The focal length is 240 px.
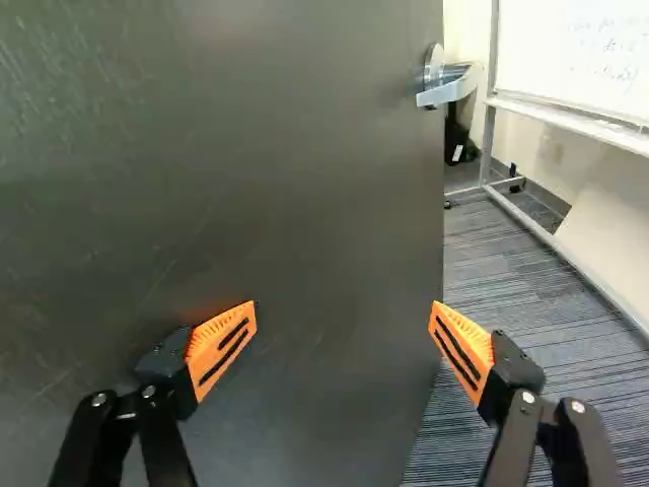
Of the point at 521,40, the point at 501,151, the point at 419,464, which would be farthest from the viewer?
the point at 501,151

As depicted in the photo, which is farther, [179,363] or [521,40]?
[521,40]

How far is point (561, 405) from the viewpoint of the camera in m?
0.100

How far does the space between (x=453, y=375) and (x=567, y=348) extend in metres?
0.441

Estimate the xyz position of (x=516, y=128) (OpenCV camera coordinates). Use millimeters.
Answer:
(1274, -868, 1653)

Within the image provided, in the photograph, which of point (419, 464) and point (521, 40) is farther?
point (521, 40)

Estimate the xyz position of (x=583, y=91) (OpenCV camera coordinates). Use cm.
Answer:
(89.6, -57.7, 82.7)

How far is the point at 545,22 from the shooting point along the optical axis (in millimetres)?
908

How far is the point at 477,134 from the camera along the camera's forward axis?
87.14 inches

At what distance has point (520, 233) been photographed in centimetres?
141.6

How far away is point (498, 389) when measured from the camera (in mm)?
108

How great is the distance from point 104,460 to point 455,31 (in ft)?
10.364

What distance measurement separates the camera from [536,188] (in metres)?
1.575

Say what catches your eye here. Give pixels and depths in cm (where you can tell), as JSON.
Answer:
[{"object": "silver lever handle", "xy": [449, 87]}, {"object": "stand", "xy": [577, 60], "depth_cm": 81.6}, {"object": "door panel", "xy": [305, 203]}]

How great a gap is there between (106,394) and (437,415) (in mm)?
1024

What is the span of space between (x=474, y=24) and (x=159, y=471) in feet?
9.247

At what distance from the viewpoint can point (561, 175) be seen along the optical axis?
1.356 metres

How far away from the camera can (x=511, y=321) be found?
1.040 meters
